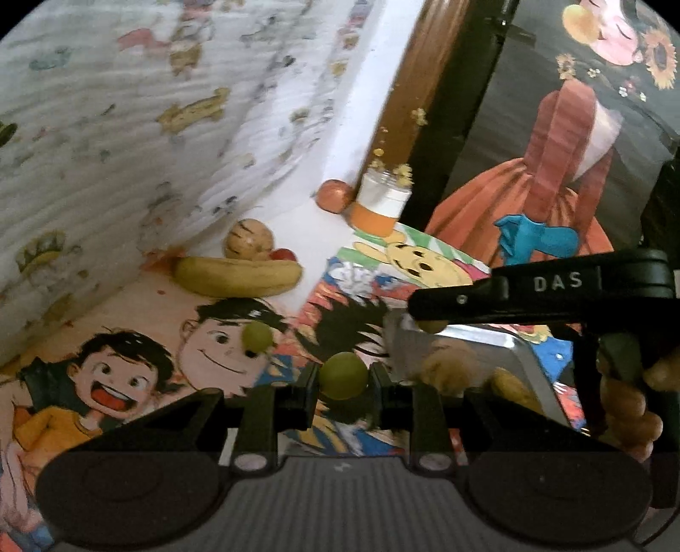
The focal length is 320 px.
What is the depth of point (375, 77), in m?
0.485
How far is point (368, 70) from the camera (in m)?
0.482
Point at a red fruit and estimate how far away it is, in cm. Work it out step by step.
Pixel: (279, 254)
Opposite edges: (270, 253), (295, 255)
Apparent span = sqrt((295 - 270)^2 + (255 - 253)^2) = 25 px
True span ≈ 2.8 cm
Distance = focal length * true span / apparent span = 320 * 2.8 / 25 = 35.8 cm
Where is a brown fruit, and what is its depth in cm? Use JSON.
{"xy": [249, 240], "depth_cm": 30.3}
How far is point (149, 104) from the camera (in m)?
0.138
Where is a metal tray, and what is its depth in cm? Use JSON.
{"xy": [497, 347], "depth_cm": 34.5}
